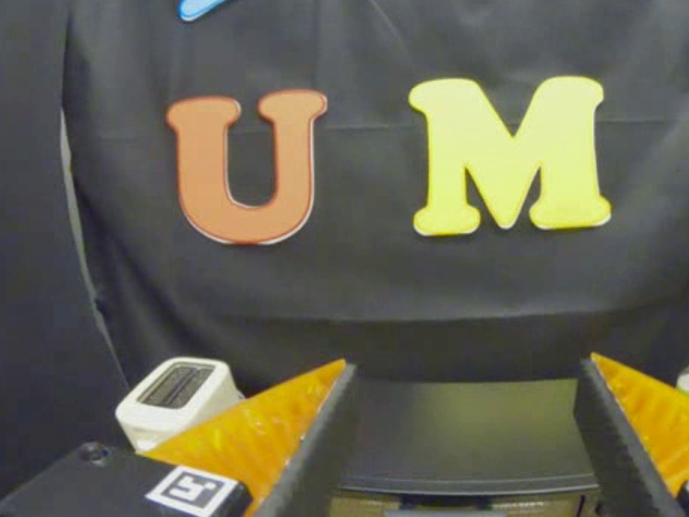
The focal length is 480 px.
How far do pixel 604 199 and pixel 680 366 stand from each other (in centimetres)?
43.6

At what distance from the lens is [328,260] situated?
86.3 cm

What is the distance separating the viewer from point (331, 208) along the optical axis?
2.779ft

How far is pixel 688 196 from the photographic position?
69.6 cm

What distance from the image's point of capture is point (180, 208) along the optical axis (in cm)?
91.5

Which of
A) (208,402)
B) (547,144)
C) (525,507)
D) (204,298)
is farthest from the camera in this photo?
(204,298)

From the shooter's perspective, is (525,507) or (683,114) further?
(683,114)

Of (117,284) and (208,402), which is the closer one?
(208,402)

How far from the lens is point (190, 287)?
0.935 meters

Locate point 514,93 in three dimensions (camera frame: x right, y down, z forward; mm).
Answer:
(287, -326, 746)

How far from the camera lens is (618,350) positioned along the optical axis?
0.788 m

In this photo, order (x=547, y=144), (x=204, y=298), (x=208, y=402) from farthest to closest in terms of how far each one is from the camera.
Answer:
(x=204, y=298), (x=547, y=144), (x=208, y=402)

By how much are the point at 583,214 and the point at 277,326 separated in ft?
2.000

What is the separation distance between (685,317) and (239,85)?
99.4cm

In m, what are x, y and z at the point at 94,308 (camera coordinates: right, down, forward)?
(-0.612, 0.163, 1.042)

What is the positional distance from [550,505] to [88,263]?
1.055 metres

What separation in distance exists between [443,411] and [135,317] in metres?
0.752

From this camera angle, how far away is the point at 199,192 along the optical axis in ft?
2.939

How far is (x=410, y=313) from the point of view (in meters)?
0.848

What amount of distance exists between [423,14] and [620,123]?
42.6 centimetres

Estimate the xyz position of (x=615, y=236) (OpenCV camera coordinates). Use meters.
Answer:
(0.468, -0.032, 0.749)

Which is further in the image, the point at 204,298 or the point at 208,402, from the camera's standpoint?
the point at 204,298

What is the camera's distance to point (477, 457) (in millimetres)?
417
